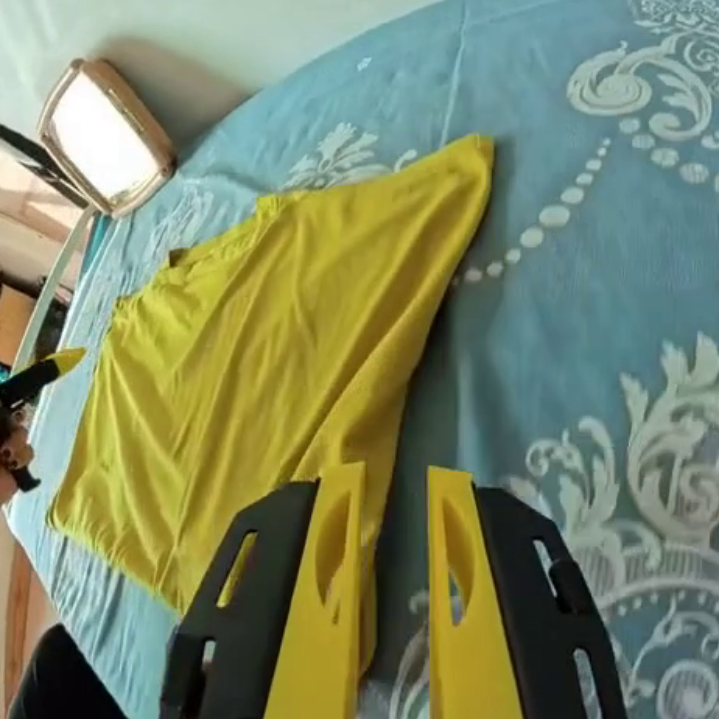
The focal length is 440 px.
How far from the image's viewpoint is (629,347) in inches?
8.96

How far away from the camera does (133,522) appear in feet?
1.623

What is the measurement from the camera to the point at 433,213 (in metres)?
0.366

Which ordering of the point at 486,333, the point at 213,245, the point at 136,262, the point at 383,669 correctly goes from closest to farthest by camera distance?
the point at 383,669
the point at 486,333
the point at 213,245
the point at 136,262

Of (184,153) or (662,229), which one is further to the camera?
(184,153)

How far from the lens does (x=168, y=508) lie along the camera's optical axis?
0.452 meters

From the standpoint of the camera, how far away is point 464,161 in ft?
1.264

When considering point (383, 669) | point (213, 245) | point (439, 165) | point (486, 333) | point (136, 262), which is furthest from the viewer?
point (136, 262)

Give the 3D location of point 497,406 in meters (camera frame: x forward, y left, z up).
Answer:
(0.264, -0.086, -0.027)

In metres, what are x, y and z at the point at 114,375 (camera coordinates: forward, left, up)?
(0.706, 0.425, -0.008)

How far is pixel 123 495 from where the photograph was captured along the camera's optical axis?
53.8 cm

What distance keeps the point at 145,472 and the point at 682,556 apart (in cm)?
57.0

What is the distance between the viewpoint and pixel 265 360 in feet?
1.361

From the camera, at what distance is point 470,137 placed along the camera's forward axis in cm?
39.4

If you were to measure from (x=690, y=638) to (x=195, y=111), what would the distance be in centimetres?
128.6

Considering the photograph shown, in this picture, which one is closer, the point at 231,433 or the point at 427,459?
the point at 427,459

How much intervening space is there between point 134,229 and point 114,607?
96.4cm

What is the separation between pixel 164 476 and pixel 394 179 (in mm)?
413

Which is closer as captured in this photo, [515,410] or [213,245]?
[515,410]

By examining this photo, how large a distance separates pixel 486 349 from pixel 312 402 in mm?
145

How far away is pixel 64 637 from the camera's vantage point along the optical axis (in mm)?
542

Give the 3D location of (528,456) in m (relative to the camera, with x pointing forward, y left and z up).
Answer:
(0.237, -0.098, -0.053)

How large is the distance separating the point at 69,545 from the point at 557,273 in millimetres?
833
